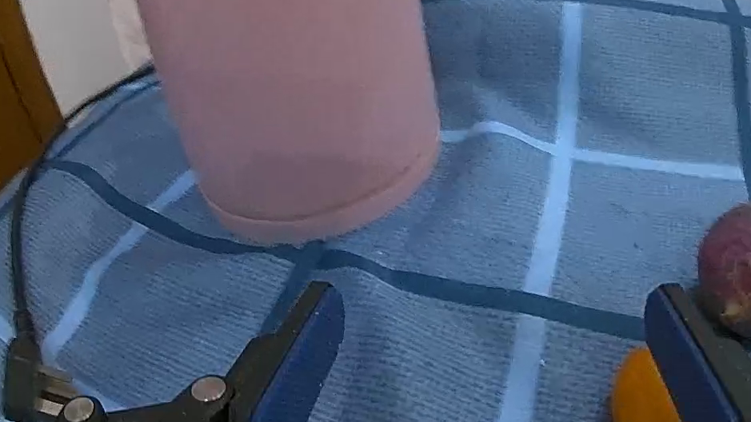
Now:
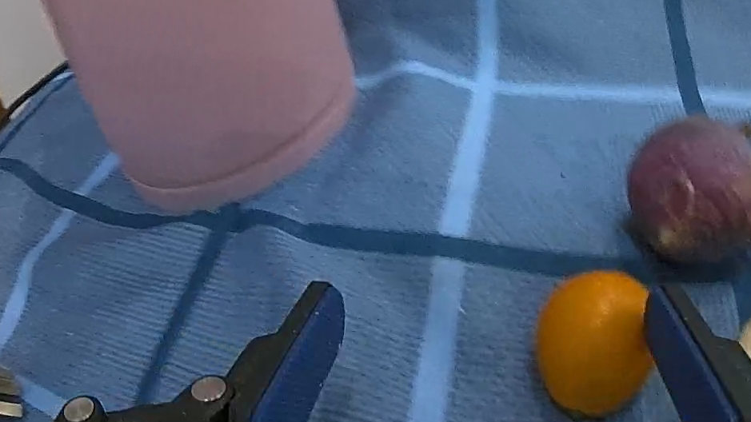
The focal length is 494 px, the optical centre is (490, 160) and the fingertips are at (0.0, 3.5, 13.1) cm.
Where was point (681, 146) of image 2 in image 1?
[750, 230]
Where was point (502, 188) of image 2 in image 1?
[581, 252]
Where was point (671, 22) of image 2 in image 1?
[738, 103]
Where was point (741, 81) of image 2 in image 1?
out of view
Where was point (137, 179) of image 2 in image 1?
[216, 203]
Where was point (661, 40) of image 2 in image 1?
[729, 119]
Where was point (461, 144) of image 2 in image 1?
[543, 206]
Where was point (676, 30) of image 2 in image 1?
[742, 111]
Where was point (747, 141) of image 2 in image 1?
out of view
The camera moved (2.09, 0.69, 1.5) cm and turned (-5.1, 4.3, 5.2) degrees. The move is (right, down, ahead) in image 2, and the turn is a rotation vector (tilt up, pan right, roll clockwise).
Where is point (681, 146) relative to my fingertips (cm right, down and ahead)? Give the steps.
Same point in image 1: (750, 230)
Lens distortion: too large to triangulate
Depth by eye ≈ 14.3 cm
Right of the camera ≈ 5.8 cm
Down from the camera ≈ -0.4 cm
Offset = (right, down, depth) - fingertips = (5.8, -0.4, 14.3) - (0.0, 3.5, 13.1) = (5.8, -3.9, 1.2) cm
Between the fingers? no
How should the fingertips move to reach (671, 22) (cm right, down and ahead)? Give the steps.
Same point in image 1: (738, 103)
Lens distortion: too large to triangulate
Depth by eye ≈ 25.2 cm
Right of the camera ≈ 10.0 cm
Down from the camera ≈ -7.6 cm
Offset = (right, down, depth) - fingertips = (10.0, -7.6, 25.2) - (0.0, 3.5, 13.1) = (10.0, -11.1, 12.1) cm
Between the fingers? no
